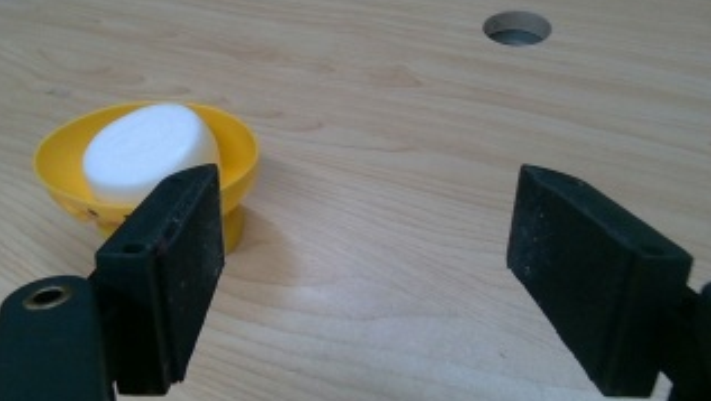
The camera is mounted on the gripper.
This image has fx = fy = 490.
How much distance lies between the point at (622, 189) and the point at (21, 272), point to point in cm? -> 34.1 cm.
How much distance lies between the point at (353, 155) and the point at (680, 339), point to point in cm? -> 24.4 cm.
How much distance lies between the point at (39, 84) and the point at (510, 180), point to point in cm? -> 38.3 cm.
